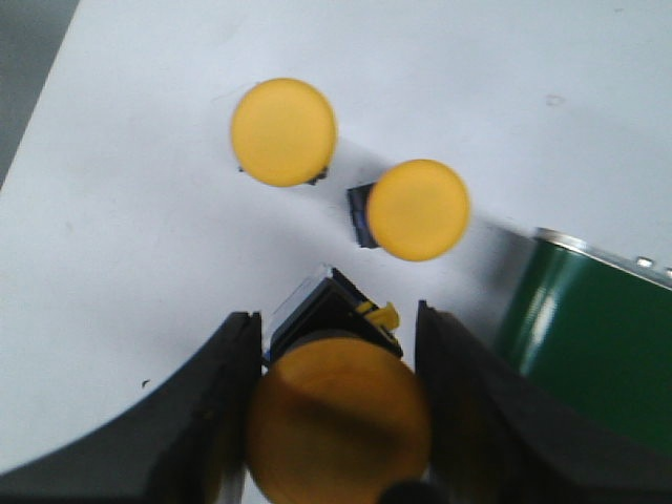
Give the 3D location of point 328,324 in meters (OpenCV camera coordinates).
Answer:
(-0.002, 0.025, 0.133)

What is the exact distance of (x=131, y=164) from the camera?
0.812ft

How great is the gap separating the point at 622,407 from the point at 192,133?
219 millimetres

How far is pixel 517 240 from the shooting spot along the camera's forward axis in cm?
26.7

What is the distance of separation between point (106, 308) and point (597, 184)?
10.03 inches

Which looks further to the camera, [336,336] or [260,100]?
[260,100]

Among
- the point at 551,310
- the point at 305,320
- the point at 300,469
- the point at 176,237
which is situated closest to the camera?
the point at 300,469

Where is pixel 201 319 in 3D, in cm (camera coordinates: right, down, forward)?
(-6.7, 4.5, 25.6)

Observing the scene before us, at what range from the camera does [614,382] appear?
20.1 cm

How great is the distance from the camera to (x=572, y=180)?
0.267 m

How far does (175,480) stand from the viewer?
0.063 m

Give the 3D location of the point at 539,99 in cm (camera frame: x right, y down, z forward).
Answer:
(10.2, -6.6, 26.2)

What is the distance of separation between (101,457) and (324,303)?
2.93 inches

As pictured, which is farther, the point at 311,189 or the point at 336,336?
the point at 311,189

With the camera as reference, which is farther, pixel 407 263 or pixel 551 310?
pixel 407 263

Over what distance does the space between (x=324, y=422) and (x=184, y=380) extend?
2.8 centimetres

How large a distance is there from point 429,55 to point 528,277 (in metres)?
0.121

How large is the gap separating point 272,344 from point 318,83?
155mm

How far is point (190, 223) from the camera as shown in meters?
0.252

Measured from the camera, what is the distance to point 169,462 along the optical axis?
62 mm

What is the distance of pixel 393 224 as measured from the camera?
0.184 meters

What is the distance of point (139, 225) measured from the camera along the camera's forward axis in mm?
250

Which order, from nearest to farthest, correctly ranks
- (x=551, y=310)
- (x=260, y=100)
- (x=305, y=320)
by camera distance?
1. (x=305, y=320)
2. (x=260, y=100)
3. (x=551, y=310)
